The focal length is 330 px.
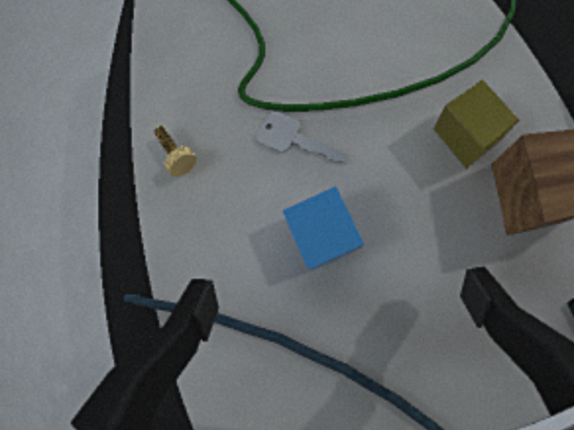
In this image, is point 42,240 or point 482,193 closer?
point 482,193

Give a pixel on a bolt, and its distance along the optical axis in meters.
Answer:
(179,158), 0.181 meters

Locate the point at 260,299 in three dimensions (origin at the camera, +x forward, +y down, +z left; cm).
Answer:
(17.5, 4.6, 1.5)

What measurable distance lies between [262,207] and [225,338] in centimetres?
7.8

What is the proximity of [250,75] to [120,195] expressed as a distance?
0.119m

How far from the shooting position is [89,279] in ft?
3.144

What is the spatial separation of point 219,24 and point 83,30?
63.00 inches

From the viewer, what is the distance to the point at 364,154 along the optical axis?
17.9 cm

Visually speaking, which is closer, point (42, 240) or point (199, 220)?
point (199, 220)

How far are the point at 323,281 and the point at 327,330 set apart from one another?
0.087 ft

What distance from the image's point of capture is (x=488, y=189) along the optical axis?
161 mm

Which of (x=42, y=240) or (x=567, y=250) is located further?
(x=42, y=240)

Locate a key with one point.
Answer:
(289,136)

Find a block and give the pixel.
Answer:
(323, 228)

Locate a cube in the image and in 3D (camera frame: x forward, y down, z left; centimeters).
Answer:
(474,122), at (14.0, -4.4, -9.2)

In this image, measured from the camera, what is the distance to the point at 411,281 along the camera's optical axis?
16.2 cm

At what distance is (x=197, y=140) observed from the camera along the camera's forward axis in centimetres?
20.2

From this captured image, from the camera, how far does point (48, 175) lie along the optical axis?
3.571ft

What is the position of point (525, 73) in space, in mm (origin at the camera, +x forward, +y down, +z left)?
(167, -92, -161)

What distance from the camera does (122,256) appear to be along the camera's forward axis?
0.198 metres

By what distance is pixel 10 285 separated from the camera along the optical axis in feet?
3.407
